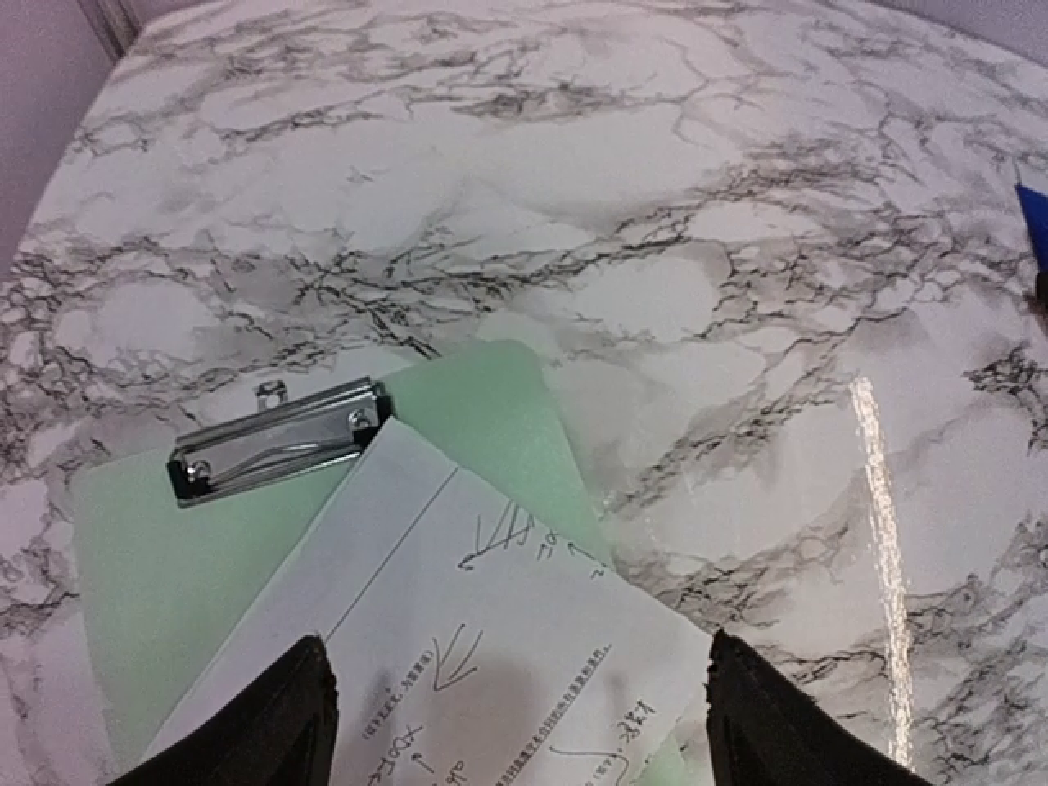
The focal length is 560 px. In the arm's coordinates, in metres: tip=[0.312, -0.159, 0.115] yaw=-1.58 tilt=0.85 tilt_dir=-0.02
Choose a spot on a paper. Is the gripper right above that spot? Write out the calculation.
Paper: at (496, 659)
Spot straight below the gripper: (519, 646)
Offset right in the image ≈ -0.007 m
Offset up in the image ≈ -0.005 m
Image right, in the arm's axes = (cos(yaw), sin(yaw)) = (cos(-1.58), sin(-1.58)) = (-0.009, -1.000)
Image up, in the arm's axes = (-sin(yaw), cos(yaw)) = (1.000, -0.009)
Move = offset right × image right + offset up × image up = -0.007 × (-0.009, -1.000) + (-0.005) × (1.000, -0.009) = (-0.005, 0.007) m
Target = tip + move = (0.312, -0.159) + (-0.005, 0.007) = (0.307, -0.152) m
Length of the move = √((-0.005)² + 0.007²) = 0.009 m
Lined up (within 0.02 m)? 0.009 < 0.02, so yes
